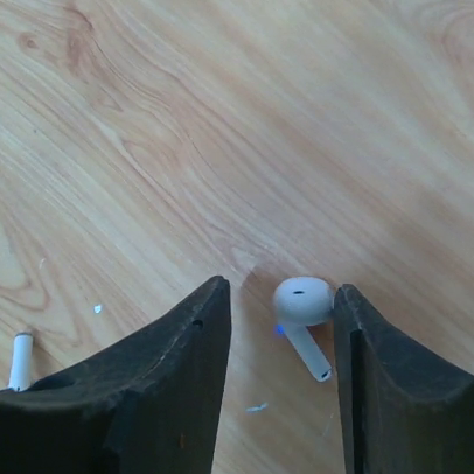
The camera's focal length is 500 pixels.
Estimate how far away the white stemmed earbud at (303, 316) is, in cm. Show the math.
Physical size ≈ 2.6 cm
Edges: (302, 359), (304, 276)
Apparent size = √((304 - 302)² + (359 - 276)²) = 83 px
Distance from the camera = focal length × physical size / apparent size = 500 × 2.6 / 83 = 15.7 cm
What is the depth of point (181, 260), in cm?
16.8
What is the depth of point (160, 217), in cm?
17.0
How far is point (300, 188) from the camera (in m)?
0.162
